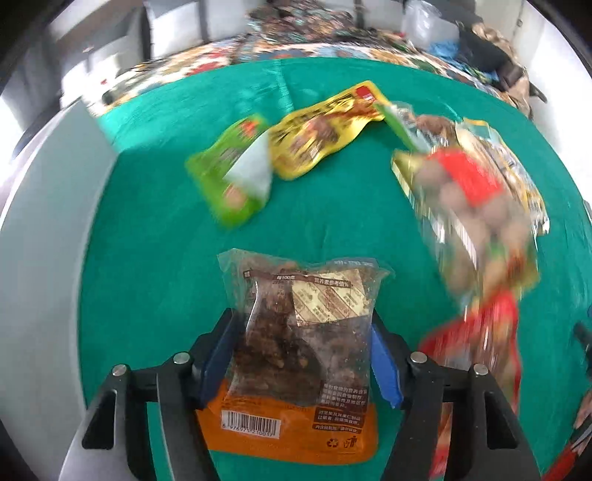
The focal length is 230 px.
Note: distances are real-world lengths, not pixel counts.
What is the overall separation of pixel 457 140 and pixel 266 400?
256mm

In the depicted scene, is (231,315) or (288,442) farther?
(231,315)

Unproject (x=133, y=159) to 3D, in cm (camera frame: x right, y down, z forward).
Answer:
(-18.2, -10.5, 18.6)

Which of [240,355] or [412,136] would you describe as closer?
[240,355]

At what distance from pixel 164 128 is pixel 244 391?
10.88 inches

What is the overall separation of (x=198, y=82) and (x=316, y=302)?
37.0cm

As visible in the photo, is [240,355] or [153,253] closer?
[240,355]

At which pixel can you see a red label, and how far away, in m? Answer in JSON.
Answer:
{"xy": [470, 175], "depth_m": 0.108}

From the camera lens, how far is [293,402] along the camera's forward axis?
85 mm

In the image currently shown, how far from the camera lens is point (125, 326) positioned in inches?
4.71

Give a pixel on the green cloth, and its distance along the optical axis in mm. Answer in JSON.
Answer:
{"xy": [155, 230], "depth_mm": 149}

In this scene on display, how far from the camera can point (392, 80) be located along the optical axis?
9.94 inches

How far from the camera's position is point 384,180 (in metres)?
0.166

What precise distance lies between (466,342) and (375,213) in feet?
0.343

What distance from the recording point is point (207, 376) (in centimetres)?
6.8

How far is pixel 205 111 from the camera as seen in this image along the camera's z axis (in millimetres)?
212

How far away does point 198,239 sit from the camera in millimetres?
146

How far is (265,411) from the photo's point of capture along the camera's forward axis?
8.0 cm

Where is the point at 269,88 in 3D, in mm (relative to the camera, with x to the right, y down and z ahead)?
(-37, -210, 230)
